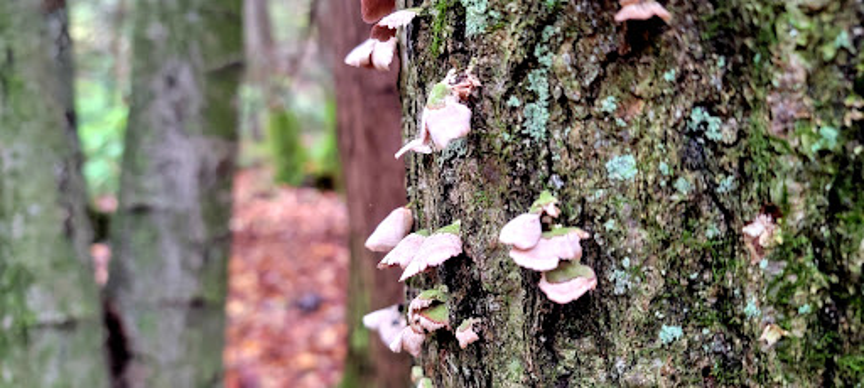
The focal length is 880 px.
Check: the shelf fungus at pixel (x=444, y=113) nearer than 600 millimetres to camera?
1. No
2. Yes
2
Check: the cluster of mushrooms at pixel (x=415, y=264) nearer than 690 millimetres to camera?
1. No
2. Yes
2
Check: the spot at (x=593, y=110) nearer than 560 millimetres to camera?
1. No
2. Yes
2
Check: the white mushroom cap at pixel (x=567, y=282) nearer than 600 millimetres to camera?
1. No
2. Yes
2
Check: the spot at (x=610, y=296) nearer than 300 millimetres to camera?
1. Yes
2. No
2
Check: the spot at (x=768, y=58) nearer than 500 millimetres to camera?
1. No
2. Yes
2
